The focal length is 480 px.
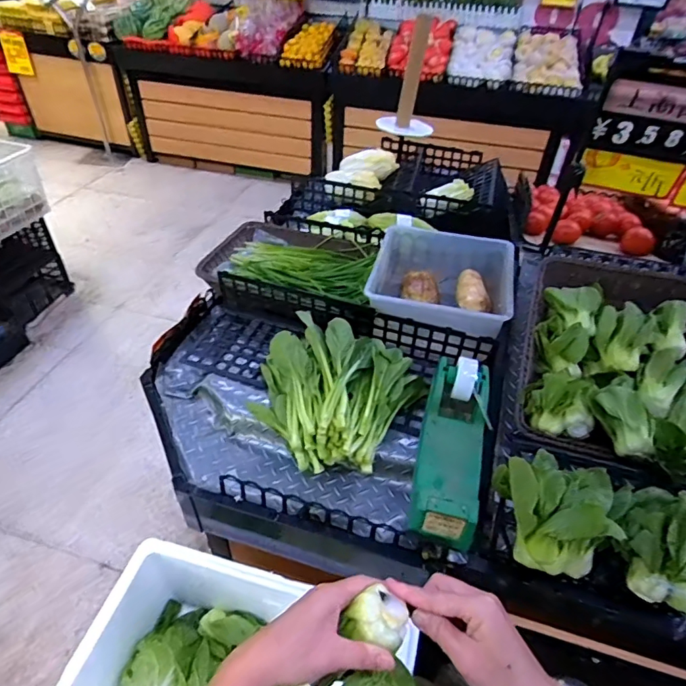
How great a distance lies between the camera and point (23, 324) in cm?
222.7

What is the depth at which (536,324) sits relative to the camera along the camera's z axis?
99.8 cm

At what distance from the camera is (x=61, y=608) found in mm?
1427

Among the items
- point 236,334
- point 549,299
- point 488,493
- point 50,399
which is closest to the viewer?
point 488,493

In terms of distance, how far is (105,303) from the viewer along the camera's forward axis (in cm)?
248.6

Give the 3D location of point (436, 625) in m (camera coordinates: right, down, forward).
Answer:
(0.079, 0.239, 0.407)

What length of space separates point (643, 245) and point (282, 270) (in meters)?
0.920

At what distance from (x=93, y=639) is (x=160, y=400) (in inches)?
17.10

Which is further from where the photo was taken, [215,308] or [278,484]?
[215,308]

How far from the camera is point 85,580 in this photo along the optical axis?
4.917ft

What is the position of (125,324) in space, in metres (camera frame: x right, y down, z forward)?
(-1.054, -0.091, 2.339)

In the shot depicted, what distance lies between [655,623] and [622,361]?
0.429 m

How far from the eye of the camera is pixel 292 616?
0.398 m

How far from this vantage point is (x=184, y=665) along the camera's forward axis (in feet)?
3.072

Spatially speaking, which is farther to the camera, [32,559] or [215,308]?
[32,559]

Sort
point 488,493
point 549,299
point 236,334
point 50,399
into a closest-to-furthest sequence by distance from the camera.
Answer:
point 488,493 < point 549,299 < point 236,334 < point 50,399

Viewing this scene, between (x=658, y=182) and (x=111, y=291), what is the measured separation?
2.433m

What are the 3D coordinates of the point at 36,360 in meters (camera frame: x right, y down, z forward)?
(-1.372, 0.079, 2.161)

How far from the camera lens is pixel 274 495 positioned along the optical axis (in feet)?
2.710

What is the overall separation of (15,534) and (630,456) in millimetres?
1815

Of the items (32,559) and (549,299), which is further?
(32,559)

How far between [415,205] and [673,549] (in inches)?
43.69

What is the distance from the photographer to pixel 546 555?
670mm
